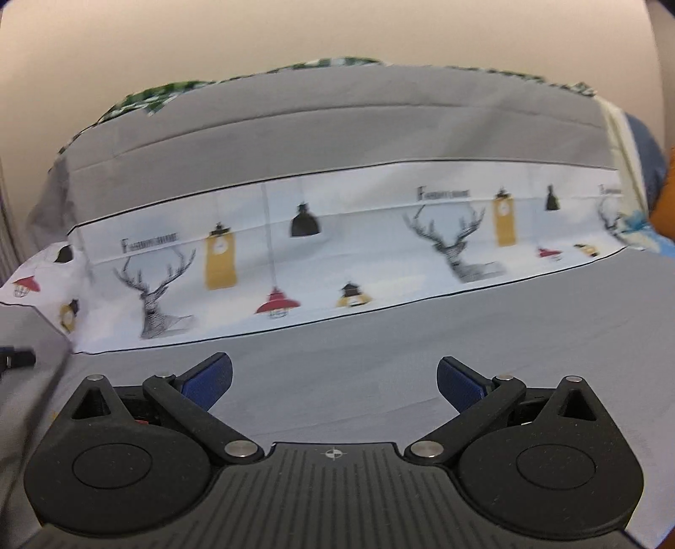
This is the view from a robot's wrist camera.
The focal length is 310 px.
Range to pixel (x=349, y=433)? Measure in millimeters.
around 328 millimeters
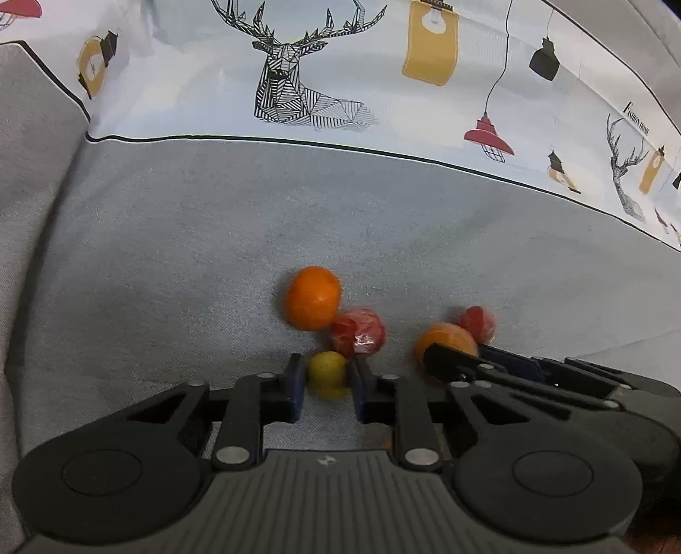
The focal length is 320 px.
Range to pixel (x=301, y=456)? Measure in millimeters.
around 61 millimeters
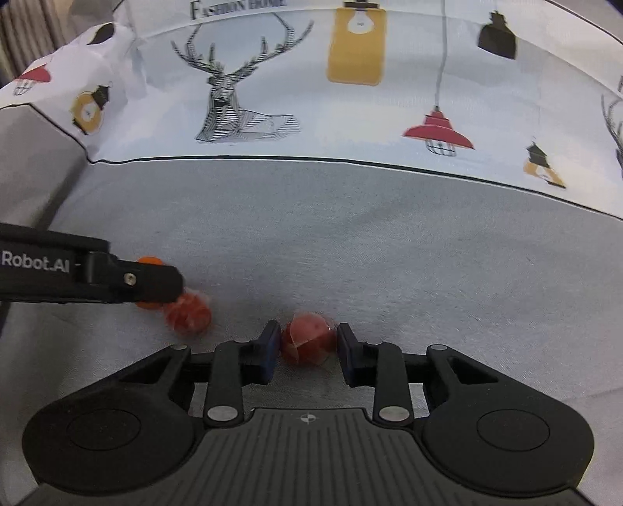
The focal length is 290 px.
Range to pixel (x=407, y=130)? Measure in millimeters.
around 284 millimeters
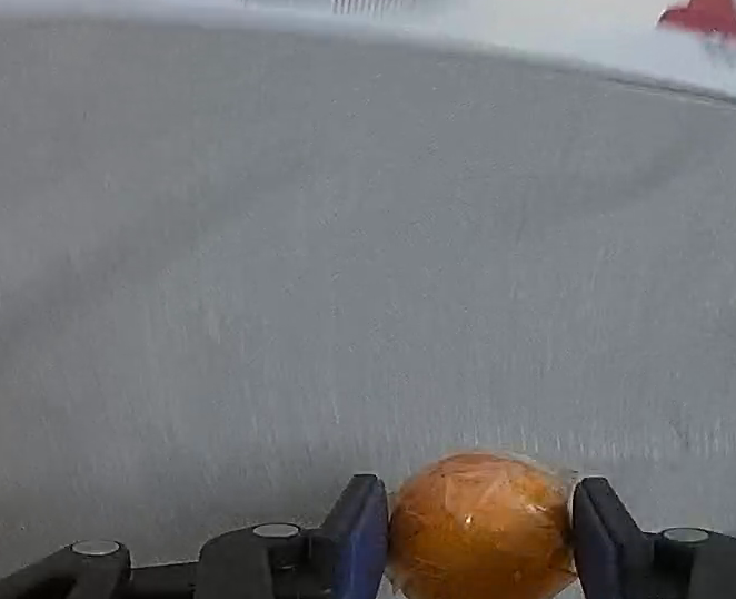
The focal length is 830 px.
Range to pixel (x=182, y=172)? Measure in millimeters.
around 306 millimeters
